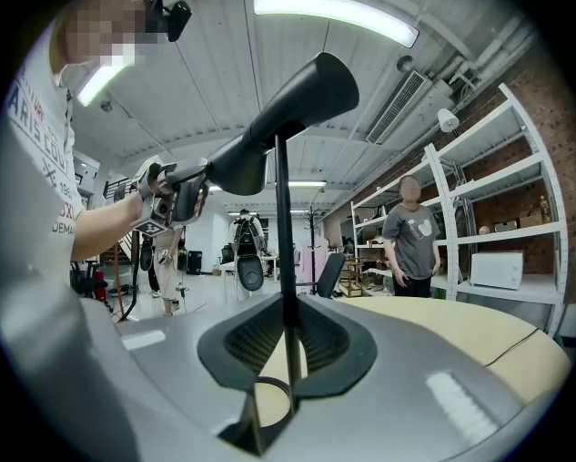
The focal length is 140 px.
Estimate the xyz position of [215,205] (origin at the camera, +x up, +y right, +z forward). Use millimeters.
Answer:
(965, -2775, 4861)

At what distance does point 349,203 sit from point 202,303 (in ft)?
15.447

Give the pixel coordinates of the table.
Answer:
(435, 317)

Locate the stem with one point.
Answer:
[281, 226]

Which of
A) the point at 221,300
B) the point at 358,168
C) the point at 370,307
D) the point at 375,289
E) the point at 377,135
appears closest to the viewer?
the point at 370,307

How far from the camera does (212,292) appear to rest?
116.71 inches

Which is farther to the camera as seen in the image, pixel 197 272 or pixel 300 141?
pixel 197 272

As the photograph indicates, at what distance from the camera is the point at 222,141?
1831 millimetres

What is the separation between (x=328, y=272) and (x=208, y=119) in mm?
2595

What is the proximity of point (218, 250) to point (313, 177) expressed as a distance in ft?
14.144

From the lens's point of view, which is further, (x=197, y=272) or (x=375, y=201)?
(x=197, y=272)

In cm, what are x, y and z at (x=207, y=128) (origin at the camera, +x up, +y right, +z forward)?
(163.1, -128.3, 170.9)

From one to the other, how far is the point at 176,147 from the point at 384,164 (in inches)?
152.84

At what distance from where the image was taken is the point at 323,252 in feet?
7.691

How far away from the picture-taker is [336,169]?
10.177ft

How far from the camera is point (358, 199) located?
11.995 ft

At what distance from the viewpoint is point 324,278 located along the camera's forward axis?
125.9cm

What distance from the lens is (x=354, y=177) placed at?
3455mm

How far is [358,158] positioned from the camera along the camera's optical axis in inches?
101.88
